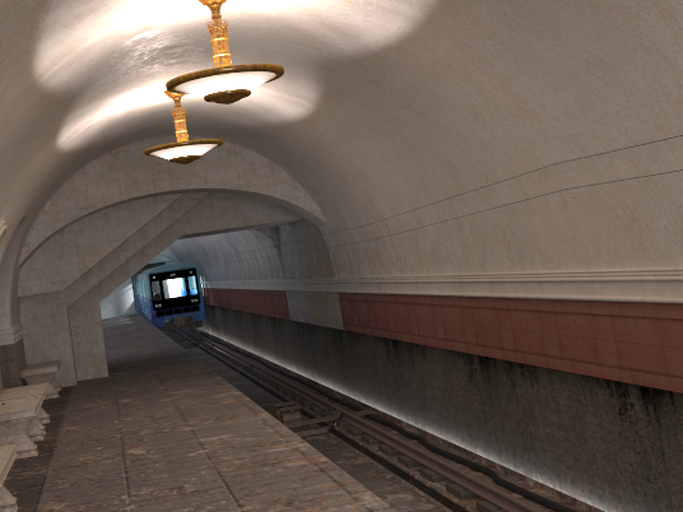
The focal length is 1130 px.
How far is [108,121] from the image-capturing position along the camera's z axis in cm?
1497

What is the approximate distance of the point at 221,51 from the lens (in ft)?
30.7

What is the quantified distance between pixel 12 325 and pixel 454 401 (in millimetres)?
7413

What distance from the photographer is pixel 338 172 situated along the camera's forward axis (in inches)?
648

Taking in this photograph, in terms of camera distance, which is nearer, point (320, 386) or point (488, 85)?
point (488, 85)

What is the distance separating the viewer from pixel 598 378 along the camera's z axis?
10.3m

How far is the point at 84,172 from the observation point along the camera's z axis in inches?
728

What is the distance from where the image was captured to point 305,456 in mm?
9800

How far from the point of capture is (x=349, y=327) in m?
19.7

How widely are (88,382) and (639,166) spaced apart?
1376 cm

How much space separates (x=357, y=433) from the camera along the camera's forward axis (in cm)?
1688

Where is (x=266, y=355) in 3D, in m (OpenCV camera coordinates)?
(-2.06, 2.74, 31.23)

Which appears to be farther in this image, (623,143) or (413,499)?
(413,499)

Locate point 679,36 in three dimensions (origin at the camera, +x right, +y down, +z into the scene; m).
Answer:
(2.08, -1.35, 7.02)

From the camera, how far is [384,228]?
1603 centimetres

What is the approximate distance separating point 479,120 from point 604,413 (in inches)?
113

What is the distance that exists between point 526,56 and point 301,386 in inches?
630

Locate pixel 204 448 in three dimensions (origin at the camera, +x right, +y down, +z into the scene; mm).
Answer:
(-1320, 1849, 10939)

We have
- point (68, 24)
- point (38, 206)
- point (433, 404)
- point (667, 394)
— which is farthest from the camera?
point (38, 206)

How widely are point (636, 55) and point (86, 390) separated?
43.4ft

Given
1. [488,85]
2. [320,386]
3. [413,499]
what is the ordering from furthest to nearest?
[320,386]
[413,499]
[488,85]

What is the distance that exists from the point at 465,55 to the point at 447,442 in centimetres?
679

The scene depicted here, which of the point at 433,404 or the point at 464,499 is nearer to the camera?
the point at 464,499
